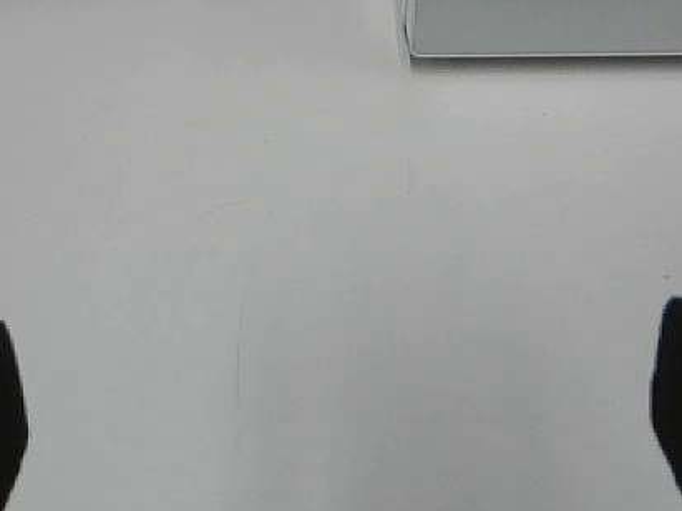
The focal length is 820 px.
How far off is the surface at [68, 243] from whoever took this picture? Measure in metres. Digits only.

0.45

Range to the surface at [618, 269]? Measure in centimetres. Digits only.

45

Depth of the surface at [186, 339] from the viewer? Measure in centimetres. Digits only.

42

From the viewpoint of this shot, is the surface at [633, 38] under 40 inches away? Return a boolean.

True

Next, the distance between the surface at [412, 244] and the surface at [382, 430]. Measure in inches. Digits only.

4

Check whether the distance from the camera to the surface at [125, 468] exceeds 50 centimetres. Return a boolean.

False

